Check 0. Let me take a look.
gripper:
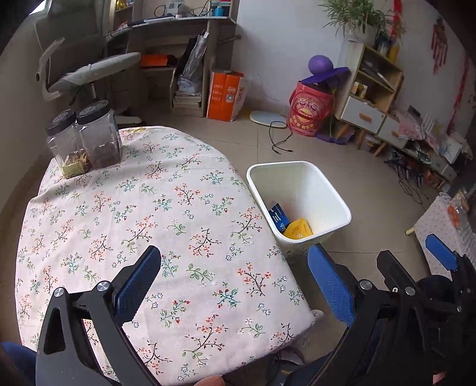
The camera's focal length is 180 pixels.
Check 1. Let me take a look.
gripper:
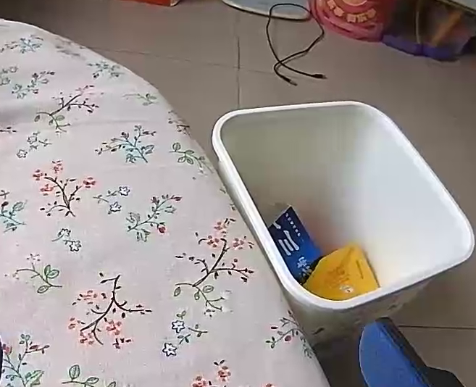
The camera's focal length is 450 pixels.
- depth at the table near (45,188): 13.3 inches.
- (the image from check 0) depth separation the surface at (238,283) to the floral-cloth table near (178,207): 3.2 inches.
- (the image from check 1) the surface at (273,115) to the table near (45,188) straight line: 9.4 inches.
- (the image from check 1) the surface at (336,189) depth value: 21.8 inches.
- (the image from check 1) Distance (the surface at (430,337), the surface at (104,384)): 21.6 inches.
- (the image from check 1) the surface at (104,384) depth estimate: 9.8 inches.
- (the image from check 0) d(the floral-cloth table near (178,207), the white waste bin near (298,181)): 13.7 inches.
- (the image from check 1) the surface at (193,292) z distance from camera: 12.0 inches.
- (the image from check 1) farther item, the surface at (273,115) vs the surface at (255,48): The surface at (255,48).
